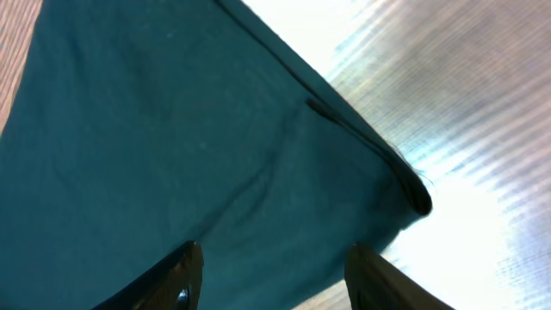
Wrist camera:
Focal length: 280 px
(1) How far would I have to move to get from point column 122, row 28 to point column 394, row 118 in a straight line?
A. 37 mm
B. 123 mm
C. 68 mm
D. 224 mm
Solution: D
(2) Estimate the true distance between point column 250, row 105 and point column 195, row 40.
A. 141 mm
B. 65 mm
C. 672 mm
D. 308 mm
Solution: B
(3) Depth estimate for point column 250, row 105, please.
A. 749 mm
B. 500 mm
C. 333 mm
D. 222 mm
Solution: D
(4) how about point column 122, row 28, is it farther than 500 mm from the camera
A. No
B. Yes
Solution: A
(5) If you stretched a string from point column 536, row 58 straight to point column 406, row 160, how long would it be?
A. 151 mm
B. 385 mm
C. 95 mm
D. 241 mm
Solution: C
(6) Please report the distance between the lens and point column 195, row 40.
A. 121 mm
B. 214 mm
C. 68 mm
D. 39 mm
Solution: B
